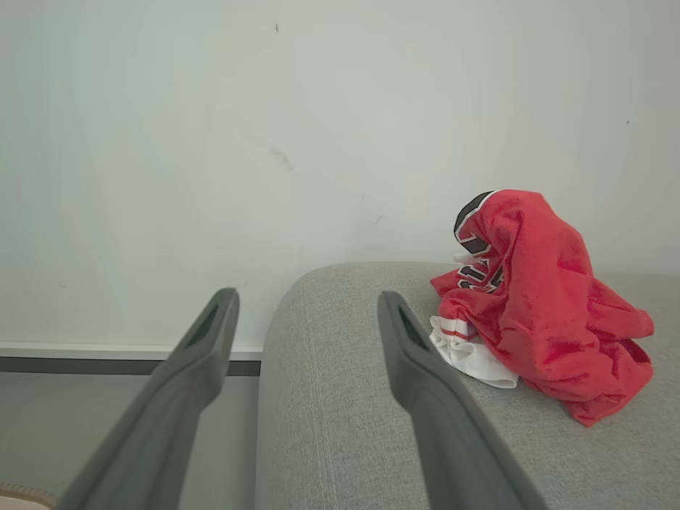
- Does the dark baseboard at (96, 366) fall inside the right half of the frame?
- no
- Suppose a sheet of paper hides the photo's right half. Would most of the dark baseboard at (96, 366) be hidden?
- no
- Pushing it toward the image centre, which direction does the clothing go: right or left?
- left
